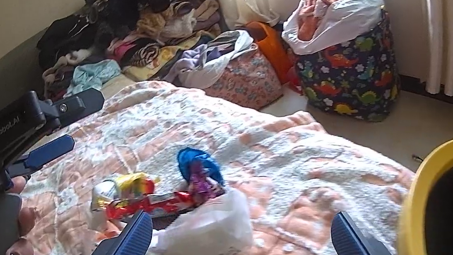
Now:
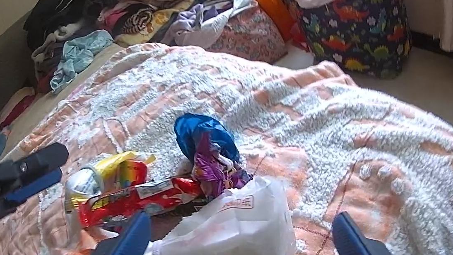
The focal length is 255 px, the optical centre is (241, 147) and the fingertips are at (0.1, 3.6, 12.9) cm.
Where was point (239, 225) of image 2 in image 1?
[215, 214]
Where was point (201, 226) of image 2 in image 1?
[192, 217]
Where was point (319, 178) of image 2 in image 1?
[279, 199]
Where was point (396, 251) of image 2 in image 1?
[331, 252]
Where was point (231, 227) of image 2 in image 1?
[210, 216]
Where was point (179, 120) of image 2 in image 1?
[180, 152]
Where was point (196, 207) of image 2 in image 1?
[190, 210]
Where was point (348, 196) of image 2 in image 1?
[298, 211]
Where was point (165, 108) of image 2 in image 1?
[169, 141]
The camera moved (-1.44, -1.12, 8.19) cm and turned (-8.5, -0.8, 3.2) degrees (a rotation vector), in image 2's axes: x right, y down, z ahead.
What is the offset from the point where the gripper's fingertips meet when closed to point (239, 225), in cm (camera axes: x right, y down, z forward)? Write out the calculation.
In image 1: (215, 214)
Lens distortion: small
Corrected for the turn = (215, 214) rotated by (8.5, 0.8, -3.2) degrees = (222, 176)
Disparity in y = 176 − 225 = -49 px
Pixels from centre = 176 − 147 = 29 px
Depth = (focal length × move down − pixels from centre × move ahead) ÷ disparity = (255 × (-1.12) − 29 × 8.19) ÷ (-49) = (-285.6 − 237.51) ÷ (-49) = -523.11 ÷ (-49) = 10.7 cm
Right of the camera = (x − centre x) × depth ÷ focal length = (239 − 241) × 10.7 ÷ 255 = -0.1 cm
Down from the camera = (y − centre y) × depth ÷ focal length = (225 − 147) × 10.7 ÷ 255 = 3.3 cm
From the fingertips = (right, down, depth) − fingertips = (-0.1, 3.3, 10.7) − (0.1, 3.6, 12.9) = (-0.2, -0.3, -2.2) cm
Would closing now pinch that exact spot? yes
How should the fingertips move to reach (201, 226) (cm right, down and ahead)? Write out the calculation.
In image 1: (192, 217)
Lens distortion: small
Corrected for the turn = (192, 217) rotated by (8.5, 0.8, -3.2) degrees = (200, 180)
Disparity in y = 180 − 226 = -46 px
Pixels from centre = 180 − 147 = 33 px
Depth = (focal length × move down − pixels from centre × move ahead) ÷ disparity = (255 × (-1.12) − 33 × 8.19) ÷ (-46) = (-285.6 − 270.27) ÷ (-46) = -555.87 ÷ (-46) = 12.1 cm
Right of the camera ≈ -2.0 cm
Down from the camera ≈ 3.9 cm
From the fingertips = (right, down, depth) − fingertips = (-2.0, 3.9, 12.1) − (0.1, 3.6, 12.9) = (-2.1, 0.3, -0.8) cm
Would closing now pinch that exact spot? maybe
